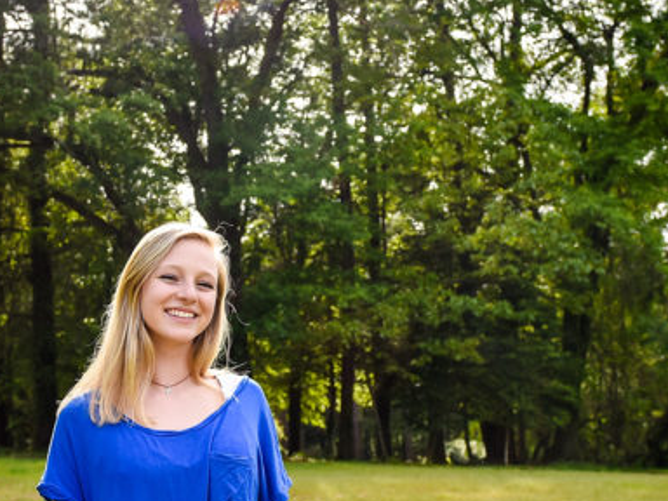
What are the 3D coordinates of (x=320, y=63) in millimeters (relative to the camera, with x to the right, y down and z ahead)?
(-309, -4929, 25322)

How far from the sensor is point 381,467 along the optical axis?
21351 millimetres

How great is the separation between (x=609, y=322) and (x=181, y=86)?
557 inches

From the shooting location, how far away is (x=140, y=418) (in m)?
2.51

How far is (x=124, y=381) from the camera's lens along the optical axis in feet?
8.33

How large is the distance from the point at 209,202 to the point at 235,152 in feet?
4.52

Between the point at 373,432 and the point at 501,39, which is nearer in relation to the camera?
the point at 501,39

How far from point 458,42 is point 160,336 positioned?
2517cm

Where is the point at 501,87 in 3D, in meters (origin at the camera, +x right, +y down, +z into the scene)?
(4.67, -4.46, 26.06)

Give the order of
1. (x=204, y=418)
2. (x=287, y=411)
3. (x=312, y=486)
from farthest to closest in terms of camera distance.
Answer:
(x=287, y=411)
(x=312, y=486)
(x=204, y=418)

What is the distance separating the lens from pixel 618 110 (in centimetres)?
2719

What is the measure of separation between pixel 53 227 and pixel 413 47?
436 inches

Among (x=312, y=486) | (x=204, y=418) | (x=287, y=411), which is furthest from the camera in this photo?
(x=287, y=411)

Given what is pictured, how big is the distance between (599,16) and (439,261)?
8316 millimetres

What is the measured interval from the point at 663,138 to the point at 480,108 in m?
5.19

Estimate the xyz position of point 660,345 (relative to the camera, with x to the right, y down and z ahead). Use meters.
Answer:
(9.40, 2.74, 26.53)

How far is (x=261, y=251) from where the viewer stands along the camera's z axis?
87.4ft

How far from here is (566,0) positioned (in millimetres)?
26817

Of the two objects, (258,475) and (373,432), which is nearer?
(258,475)

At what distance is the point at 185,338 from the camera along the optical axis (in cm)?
265

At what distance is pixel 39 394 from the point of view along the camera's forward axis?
25123 mm

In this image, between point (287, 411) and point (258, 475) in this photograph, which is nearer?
point (258, 475)

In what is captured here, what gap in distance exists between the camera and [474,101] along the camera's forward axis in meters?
25.9
